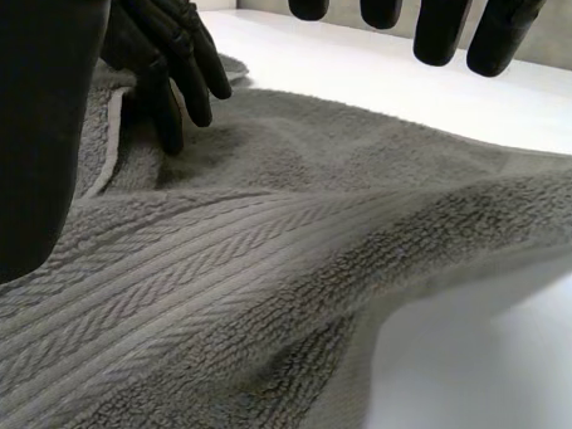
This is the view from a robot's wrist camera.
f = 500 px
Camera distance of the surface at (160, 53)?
9.4 in.

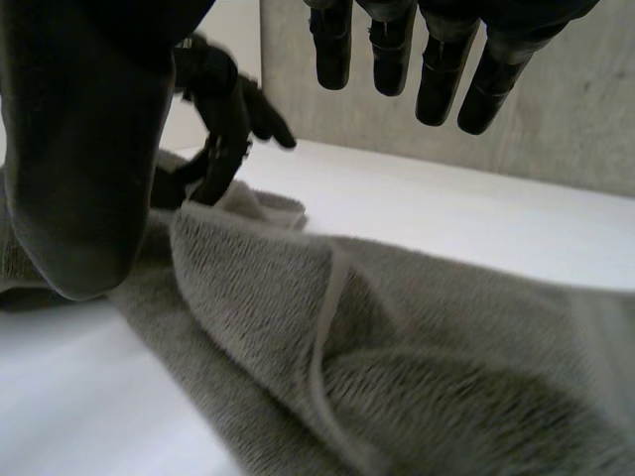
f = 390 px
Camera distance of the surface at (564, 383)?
8.5 in.

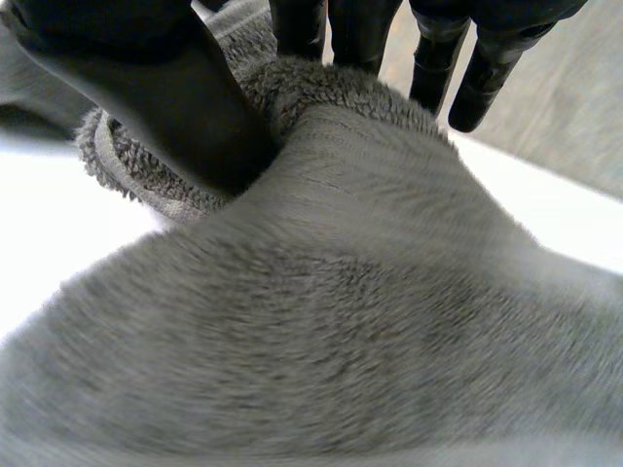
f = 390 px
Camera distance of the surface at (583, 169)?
23.6 in.

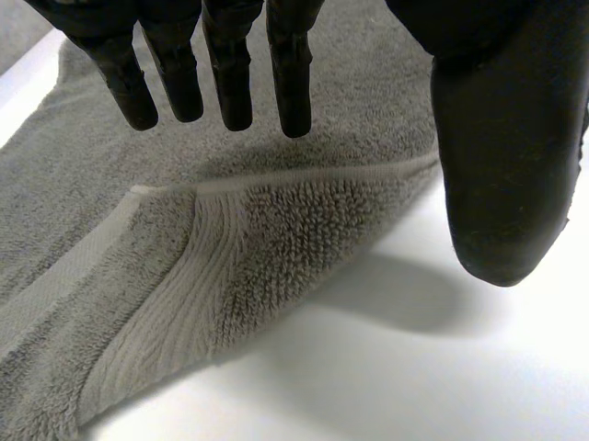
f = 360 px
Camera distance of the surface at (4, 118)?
18.0 in.

